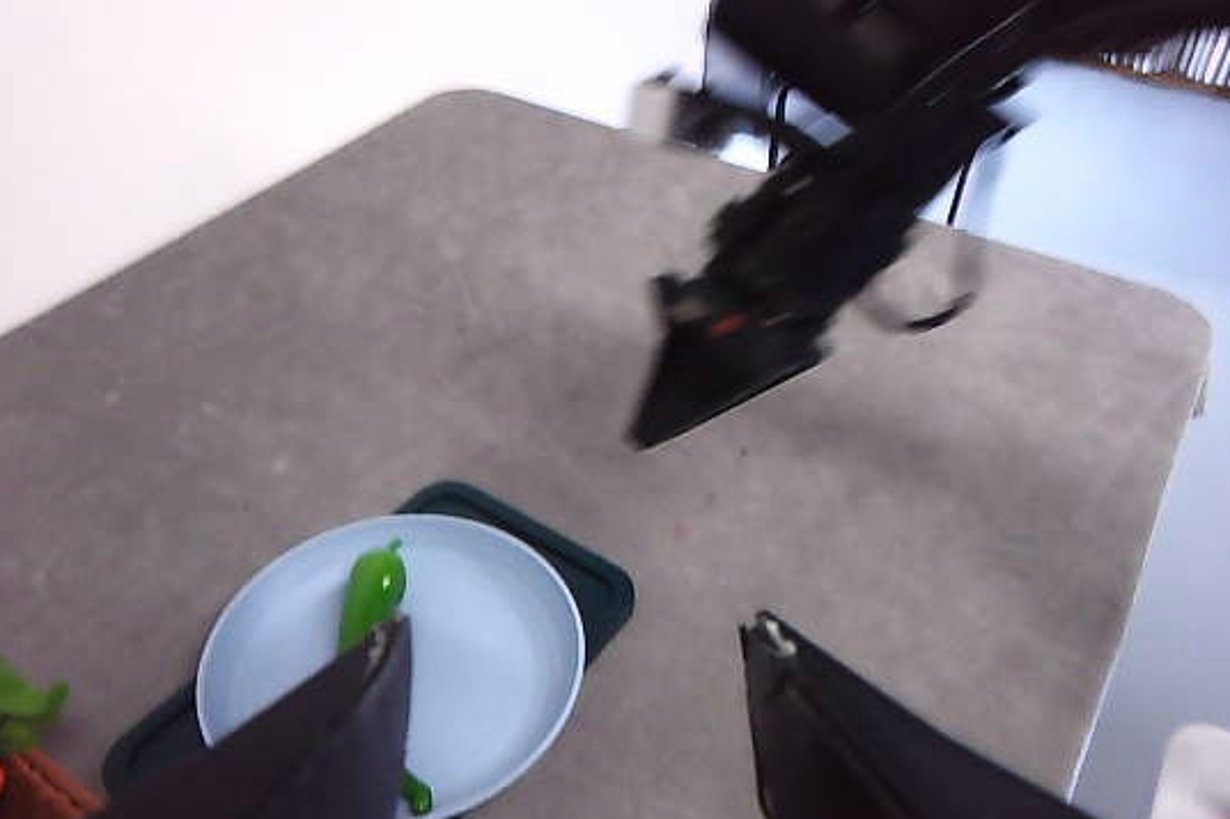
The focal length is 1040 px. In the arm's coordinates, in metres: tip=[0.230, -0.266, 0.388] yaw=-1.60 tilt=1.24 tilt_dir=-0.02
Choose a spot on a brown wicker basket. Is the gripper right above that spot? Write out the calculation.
Brown wicker basket: pixel (42, 799)
Spot straight below the gripper: below the image
Offset right in the image ≈ -0.240 m
Offset up in the image ≈ 0.170 m
Image right, in the arm's axes = (cos(yaw), sin(yaw)) = (cos(-1.60), sin(-1.60)) = (-0.029, -1.000)
Image up, in the arm's axes = (-sin(yaw), cos(yaw)) = (1.000, -0.029)
Move = offset right × image right + offset up × image up = -0.240 × (-0.029, -1.000) + 0.170 × (1.000, -0.029) = (0.177, 0.235) m
Goal = tip + move = (0.230, -0.266) + (0.177, 0.235) = (0.407, -0.031) m
Distance to move = √(0.177² + 0.235²) = 0.294 m
Lined up (within 0.02 m)? 0.294 ≥ 0.02, so no
